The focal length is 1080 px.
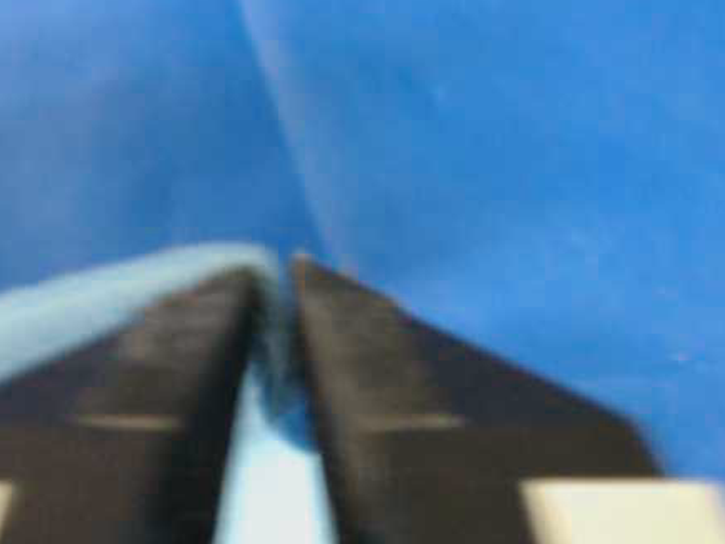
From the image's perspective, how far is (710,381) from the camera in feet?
0.896

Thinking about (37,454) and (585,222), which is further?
(585,222)

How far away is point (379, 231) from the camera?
26.5 centimetres

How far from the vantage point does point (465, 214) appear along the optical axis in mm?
271

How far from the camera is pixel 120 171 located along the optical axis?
0.836 feet

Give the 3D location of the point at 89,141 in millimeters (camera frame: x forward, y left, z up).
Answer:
(254, 65, 31)

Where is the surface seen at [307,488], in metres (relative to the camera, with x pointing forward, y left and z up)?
(0.250, 0.013, -0.050)

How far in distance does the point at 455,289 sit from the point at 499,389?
17.0cm

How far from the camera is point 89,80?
0.842ft

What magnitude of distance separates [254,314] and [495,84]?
171 mm

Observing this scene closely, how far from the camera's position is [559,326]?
26.9cm

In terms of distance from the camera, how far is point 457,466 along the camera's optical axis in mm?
81

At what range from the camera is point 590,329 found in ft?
0.886

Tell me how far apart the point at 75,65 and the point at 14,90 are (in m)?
0.016

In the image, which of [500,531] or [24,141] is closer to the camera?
[500,531]

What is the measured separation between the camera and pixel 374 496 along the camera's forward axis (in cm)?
7.9

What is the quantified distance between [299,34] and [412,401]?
19.4 centimetres

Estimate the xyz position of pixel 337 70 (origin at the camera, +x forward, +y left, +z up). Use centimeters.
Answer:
(27.3, 0.6, 5.1)

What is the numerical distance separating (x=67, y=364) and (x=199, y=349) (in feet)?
0.045

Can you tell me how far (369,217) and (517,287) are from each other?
4.0cm

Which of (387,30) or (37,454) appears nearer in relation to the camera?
(37,454)
